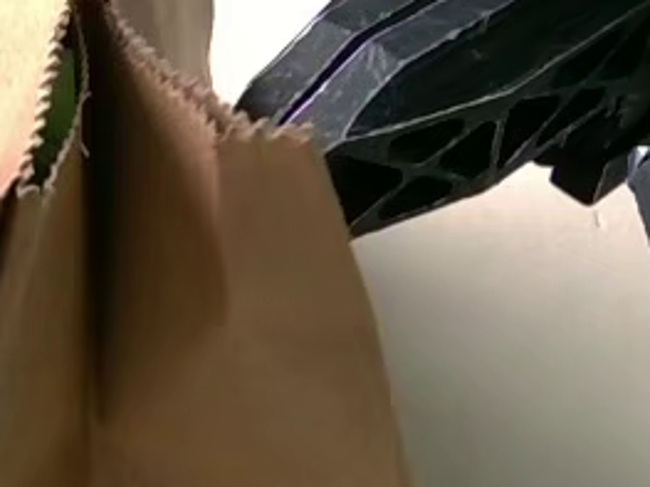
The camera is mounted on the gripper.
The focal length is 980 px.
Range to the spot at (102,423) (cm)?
The spot at (102,423) sits about 10.5 cm away.

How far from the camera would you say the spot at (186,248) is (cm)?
The camera is 8.6 cm from the spot at (186,248).

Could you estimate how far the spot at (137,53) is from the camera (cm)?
About 8.6 cm from the camera.

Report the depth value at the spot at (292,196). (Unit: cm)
The depth is 8.2 cm.

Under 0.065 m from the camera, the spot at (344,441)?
nope

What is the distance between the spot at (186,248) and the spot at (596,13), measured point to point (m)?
About 0.073 m apart.

